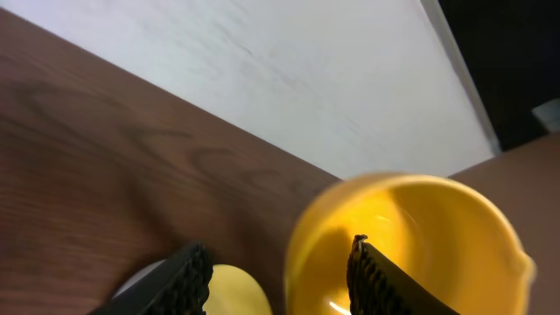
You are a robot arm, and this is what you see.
Operator: Could you estimate how far the spot at pixel [324, 143] is from the camera in inches? Answer in a sentence.
Robot: Its depth is about 25.4 inches.
Operator: Tell me the distance between the camera and the spot at pixel [537, 40]. I need it in inches. Tell me briefly.
Robot: Close to 20.4 inches.
Operator: Does the gap between the lens and the spot at pixel [184, 85] exceed 9 inches? True or false?
Robot: True
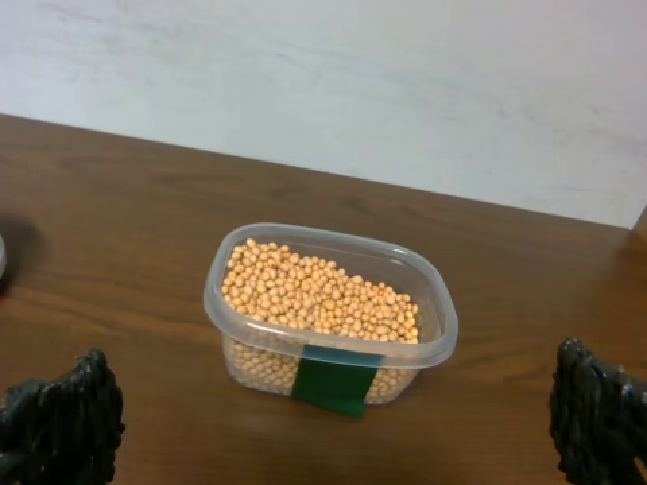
Operator: Could you estimate how far the spot at pixel [51, 28] is from the camera in inches? Answer in a sentence.
Robot: Its depth is about 20.0 inches.
Operator: Tell me the distance between the camera and the spot at pixel [244, 130]. I need it in inches. Tell me briefly.
Robot: Close to 23.1 inches.
Operator: Does the gap between the lens and the spot at pixel [285, 243] exceed 30 inches? True or false?
Robot: False
